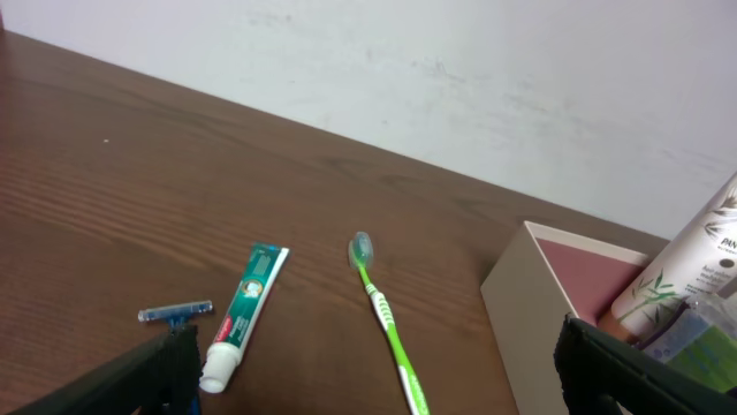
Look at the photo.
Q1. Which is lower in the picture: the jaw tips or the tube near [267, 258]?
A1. In the picture, the jaw tips appear lower than the tube near [267, 258].

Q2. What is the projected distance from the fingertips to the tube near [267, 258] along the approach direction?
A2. The tube near [267, 258] is 7.9 in ahead.

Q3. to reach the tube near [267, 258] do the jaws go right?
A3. nope

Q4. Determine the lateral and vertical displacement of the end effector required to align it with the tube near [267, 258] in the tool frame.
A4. Shift 3.5 in to the left and 4.3 in down.

